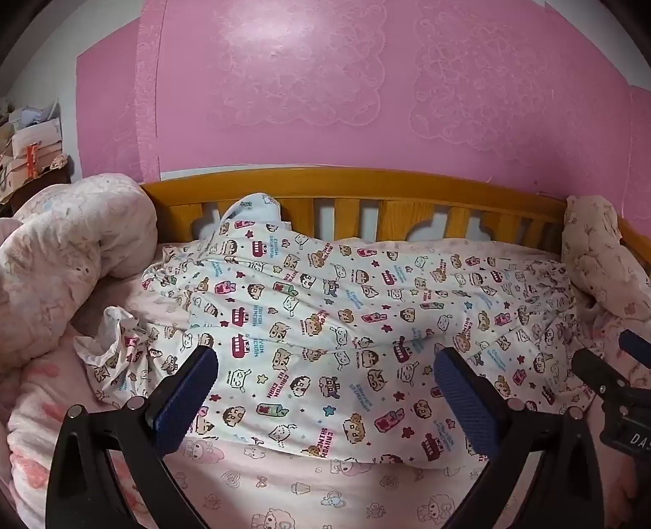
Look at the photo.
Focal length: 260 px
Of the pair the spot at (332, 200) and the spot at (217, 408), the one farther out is the spot at (332, 200).
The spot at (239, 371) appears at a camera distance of 288 millimetres.
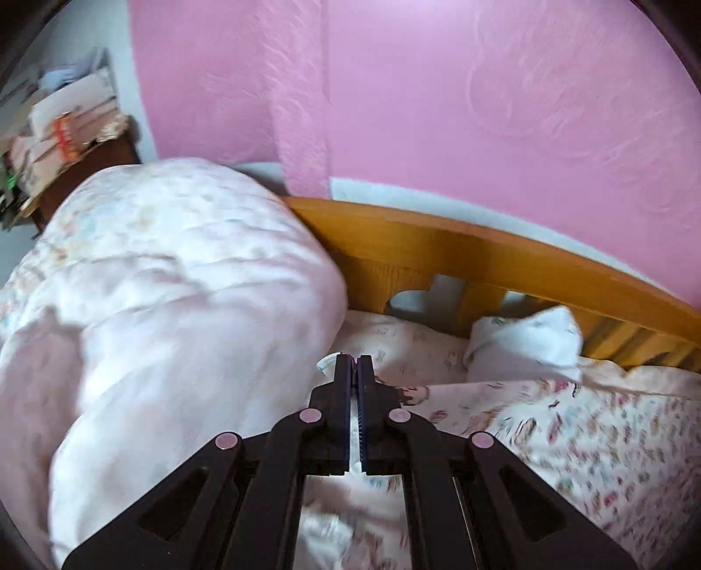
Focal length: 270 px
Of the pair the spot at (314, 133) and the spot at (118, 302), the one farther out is the spot at (314, 133).
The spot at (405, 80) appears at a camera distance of 204 millimetres.
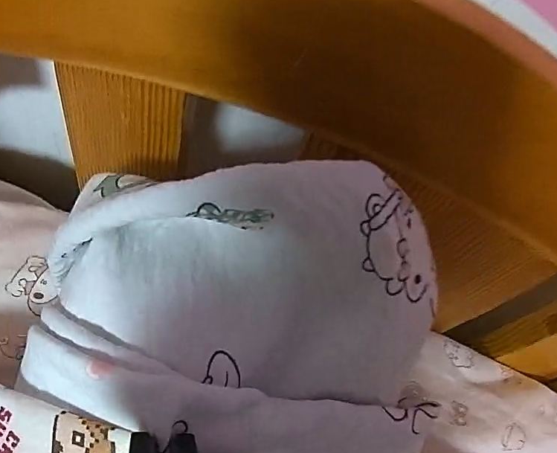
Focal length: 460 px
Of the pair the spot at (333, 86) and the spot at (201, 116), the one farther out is the spot at (201, 116).
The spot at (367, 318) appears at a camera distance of 129 millimetres.
